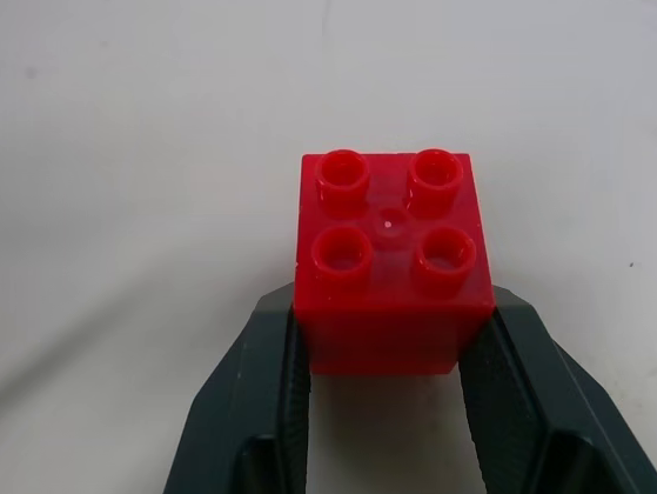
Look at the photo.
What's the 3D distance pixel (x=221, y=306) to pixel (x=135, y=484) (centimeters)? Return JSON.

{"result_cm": 4}

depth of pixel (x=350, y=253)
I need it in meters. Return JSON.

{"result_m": 0.08}

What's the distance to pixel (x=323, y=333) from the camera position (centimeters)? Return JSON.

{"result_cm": 8}

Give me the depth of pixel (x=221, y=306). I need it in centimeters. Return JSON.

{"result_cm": 11}

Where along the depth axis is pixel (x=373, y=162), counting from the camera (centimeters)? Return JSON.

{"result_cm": 9}

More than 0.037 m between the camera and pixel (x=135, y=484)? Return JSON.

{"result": true}

